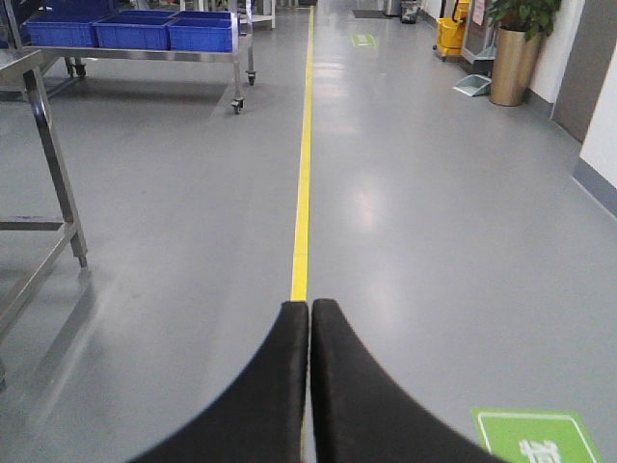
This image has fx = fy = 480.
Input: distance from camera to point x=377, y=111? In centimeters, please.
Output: 341 centimetres
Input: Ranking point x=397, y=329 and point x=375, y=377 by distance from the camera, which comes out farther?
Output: point x=397, y=329
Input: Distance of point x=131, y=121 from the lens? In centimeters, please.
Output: 310 centimetres
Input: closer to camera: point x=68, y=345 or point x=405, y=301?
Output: point x=68, y=345
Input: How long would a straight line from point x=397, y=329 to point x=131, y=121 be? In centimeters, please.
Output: 233 centimetres
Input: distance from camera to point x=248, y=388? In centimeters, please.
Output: 8 centimetres
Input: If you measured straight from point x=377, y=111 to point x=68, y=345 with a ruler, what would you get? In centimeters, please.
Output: 258 centimetres
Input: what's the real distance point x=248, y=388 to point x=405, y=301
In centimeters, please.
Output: 164 centimetres
